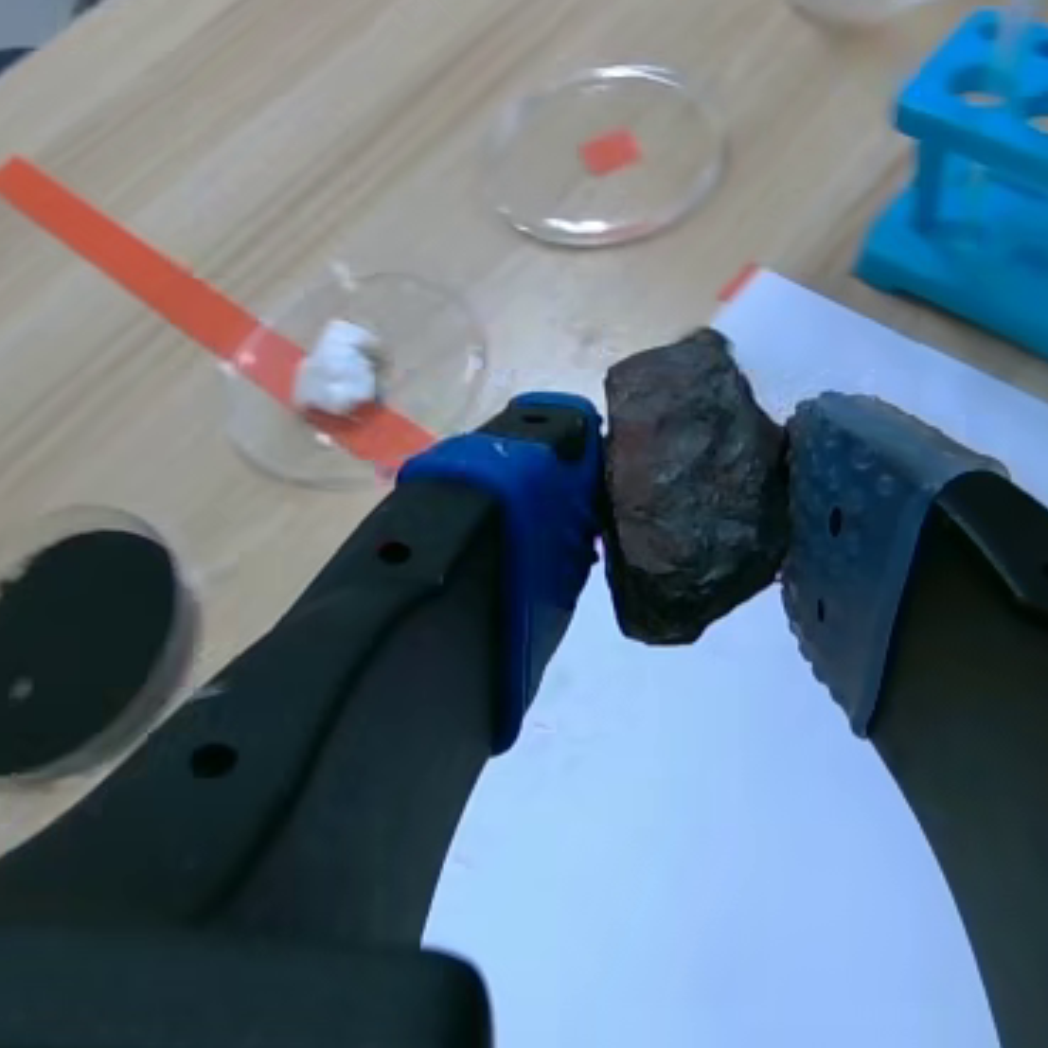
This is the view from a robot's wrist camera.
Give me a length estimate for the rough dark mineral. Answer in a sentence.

The estimated length of the rough dark mineral is 4.0 centimeters.

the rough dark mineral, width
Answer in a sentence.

The real-world width of the rough dark mineral is close to 2.3 centimeters.

